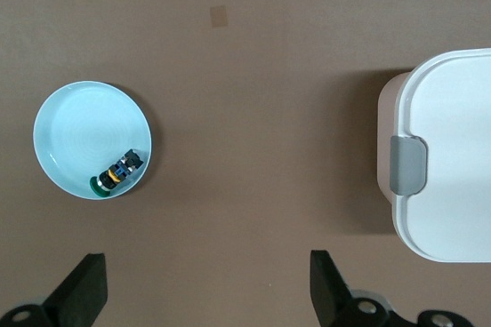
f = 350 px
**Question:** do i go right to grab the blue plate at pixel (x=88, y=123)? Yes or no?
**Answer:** no

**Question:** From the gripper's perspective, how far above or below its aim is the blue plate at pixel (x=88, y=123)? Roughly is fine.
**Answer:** 3 cm up

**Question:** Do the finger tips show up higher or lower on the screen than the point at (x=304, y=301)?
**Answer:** higher

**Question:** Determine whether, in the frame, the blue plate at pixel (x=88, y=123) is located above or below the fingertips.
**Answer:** above

